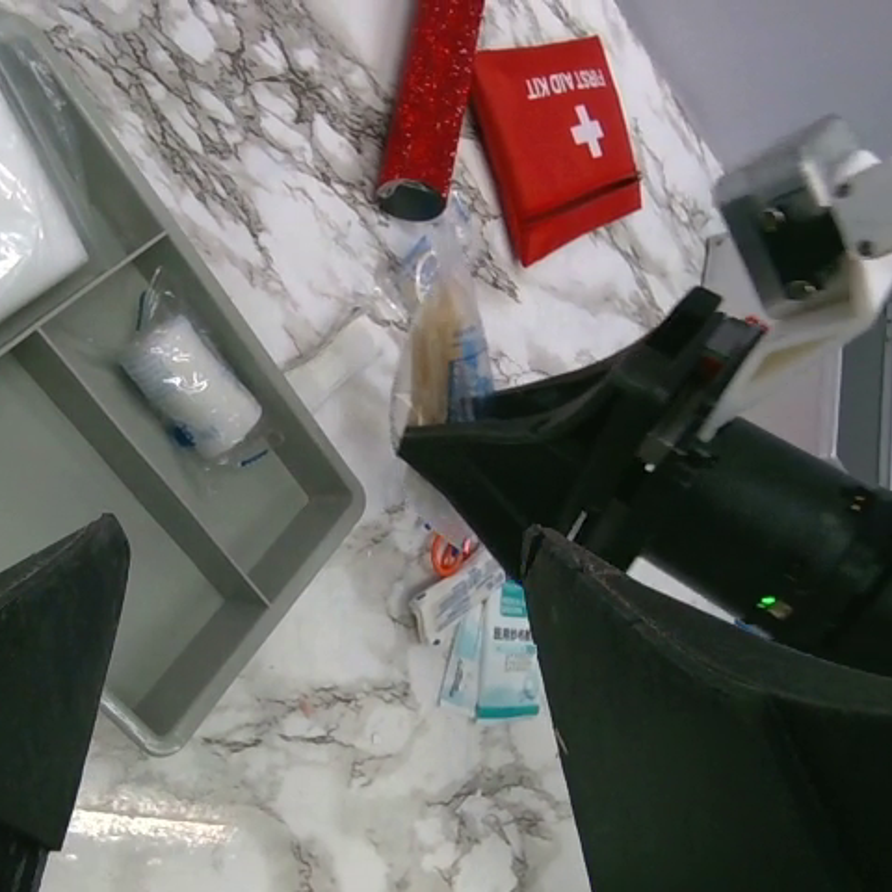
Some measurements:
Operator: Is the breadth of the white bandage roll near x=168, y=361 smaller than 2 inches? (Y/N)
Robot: Y
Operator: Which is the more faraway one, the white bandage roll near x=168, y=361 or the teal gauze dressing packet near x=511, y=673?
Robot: the teal gauze dressing packet
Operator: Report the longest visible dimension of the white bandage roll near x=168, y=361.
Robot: approximately 2.2 inches
